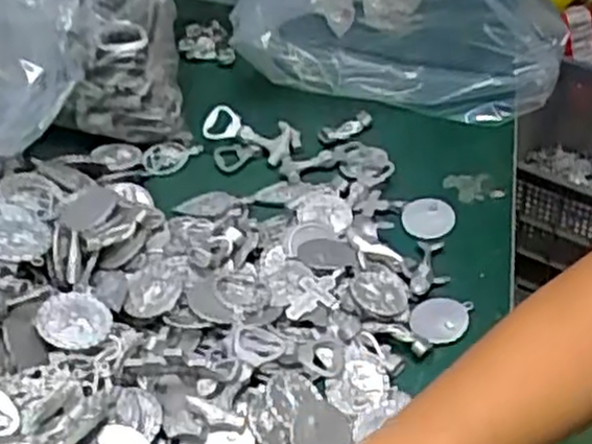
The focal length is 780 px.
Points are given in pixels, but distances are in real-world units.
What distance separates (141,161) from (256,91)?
0.373 feet

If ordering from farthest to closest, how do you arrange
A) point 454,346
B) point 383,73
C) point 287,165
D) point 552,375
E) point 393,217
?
point 383,73 > point 287,165 > point 393,217 > point 454,346 > point 552,375

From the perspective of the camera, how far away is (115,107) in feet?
2.091

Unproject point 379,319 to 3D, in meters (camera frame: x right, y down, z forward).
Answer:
(0.053, 0.061, 0.483)

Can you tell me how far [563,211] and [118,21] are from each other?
88.8 centimetres

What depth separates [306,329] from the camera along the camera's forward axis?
1.555 feet

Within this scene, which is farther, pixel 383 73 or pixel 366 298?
pixel 383 73

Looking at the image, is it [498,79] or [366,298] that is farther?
[498,79]

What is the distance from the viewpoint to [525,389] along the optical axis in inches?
13.78

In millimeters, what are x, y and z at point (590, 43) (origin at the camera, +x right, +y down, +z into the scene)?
(667, -407, 1731)

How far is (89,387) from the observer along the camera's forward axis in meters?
0.433

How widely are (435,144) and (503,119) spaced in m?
0.062

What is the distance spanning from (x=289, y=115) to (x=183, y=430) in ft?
1.046

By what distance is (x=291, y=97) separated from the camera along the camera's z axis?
2.190ft

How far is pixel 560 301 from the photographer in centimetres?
37.1

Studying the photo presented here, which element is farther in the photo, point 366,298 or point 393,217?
point 393,217

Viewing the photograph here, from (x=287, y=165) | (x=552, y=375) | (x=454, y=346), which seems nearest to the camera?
(x=552, y=375)

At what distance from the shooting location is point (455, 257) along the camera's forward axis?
0.527 meters

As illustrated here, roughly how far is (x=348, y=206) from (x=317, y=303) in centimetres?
10.8

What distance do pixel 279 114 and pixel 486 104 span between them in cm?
16.8

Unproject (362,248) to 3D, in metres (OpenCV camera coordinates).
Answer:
(0.045, 0.017, 0.515)

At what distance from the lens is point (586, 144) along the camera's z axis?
1.520m

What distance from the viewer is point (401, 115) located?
655 millimetres
